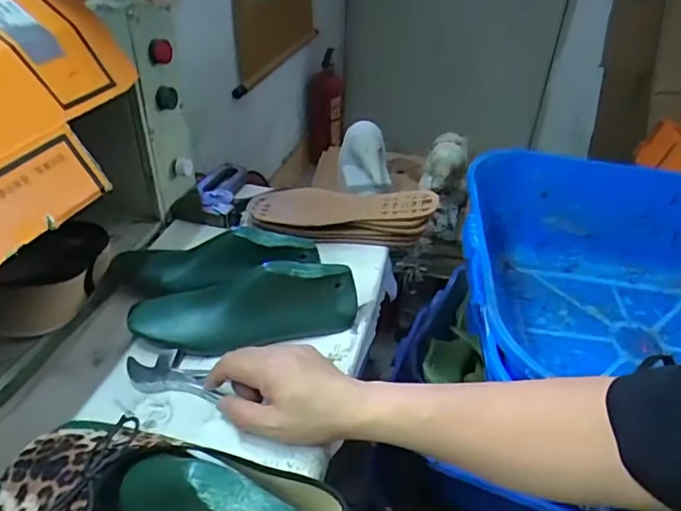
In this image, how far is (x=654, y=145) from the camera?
53.68 inches

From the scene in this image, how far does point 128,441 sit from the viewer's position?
0.426 meters

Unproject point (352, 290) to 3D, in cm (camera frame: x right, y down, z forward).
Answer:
(1.3, 3.7, 57.4)

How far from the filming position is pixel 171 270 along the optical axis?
0.611 metres

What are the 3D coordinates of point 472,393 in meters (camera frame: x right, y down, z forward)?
(0.110, 0.115, 0.445)

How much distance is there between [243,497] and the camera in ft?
1.194

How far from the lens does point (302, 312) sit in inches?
22.27

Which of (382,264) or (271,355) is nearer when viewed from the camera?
(271,355)

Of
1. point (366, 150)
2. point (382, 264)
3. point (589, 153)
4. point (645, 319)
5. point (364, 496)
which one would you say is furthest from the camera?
point (589, 153)

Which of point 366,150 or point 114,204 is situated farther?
point 366,150

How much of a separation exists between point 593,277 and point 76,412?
77.0 cm

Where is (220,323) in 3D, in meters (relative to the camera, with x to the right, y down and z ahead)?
(-0.124, 0.071, 0.558)

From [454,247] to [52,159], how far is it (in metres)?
0.851

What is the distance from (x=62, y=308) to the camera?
1.855 feet

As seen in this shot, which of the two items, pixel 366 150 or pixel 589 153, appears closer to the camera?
pixel 366 150

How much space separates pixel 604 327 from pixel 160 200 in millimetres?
670

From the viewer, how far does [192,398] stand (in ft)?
1.673

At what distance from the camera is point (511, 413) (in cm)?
42.5

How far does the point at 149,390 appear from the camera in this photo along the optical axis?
514 millimetres

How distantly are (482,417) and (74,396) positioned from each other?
0.379 meters

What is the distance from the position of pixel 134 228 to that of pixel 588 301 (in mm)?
691

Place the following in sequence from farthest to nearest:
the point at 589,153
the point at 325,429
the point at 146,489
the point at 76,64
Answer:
the point at 589,153, the point at 76,64, the point at 325,429, the point at 146,489

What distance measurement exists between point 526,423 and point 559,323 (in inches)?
17.07
